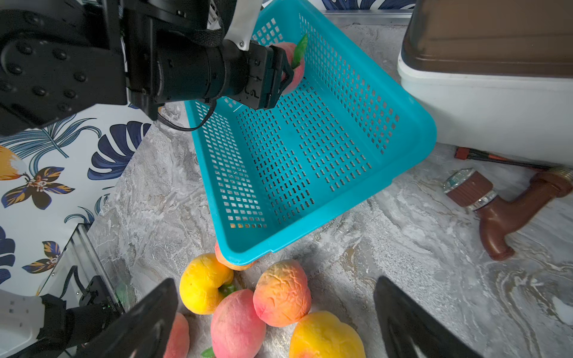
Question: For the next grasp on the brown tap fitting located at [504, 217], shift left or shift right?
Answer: Right.

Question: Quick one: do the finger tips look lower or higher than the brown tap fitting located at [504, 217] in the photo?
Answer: Lower.

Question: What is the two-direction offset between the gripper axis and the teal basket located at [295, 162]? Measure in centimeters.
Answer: Right 2.8 cm / down 5.0 cm.

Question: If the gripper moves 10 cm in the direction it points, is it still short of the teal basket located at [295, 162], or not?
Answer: Yes.

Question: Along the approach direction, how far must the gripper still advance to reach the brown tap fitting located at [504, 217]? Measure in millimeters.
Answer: About 106 mm.

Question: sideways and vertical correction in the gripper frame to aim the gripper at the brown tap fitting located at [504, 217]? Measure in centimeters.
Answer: Right 23.2 cm / down 4.0 cm.

